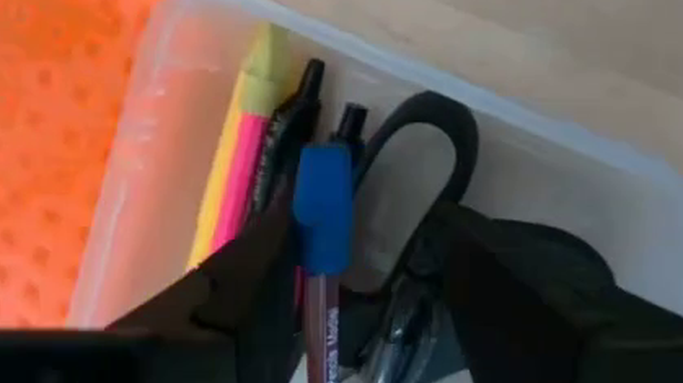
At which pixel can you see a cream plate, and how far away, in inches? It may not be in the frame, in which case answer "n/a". n/a
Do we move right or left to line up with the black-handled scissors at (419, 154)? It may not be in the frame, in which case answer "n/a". Right.
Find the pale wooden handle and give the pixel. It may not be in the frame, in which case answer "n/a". n/a
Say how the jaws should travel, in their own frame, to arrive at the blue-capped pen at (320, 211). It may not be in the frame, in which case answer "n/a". Left by 0.4 inches / up by 0.3 inches / back by 0.5 inches.
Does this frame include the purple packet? No.
